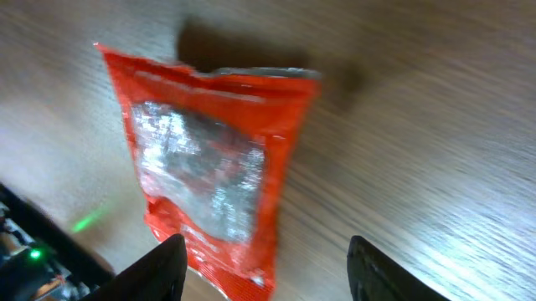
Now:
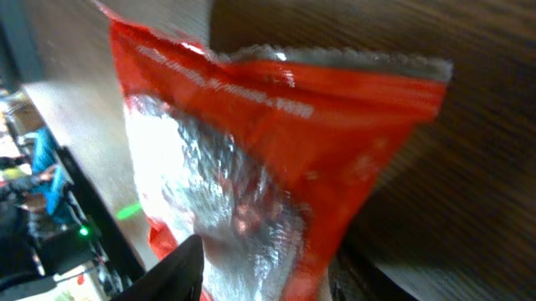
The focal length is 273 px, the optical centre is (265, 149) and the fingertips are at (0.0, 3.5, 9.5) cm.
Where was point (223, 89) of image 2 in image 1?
[206, 93]
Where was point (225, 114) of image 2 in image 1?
[210, 107]
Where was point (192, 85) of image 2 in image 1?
[183, 92]
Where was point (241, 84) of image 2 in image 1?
[218, 89]
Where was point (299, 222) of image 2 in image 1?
[263, 159]
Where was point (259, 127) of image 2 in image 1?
[233, 111]
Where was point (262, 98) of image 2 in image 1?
[233, 95]
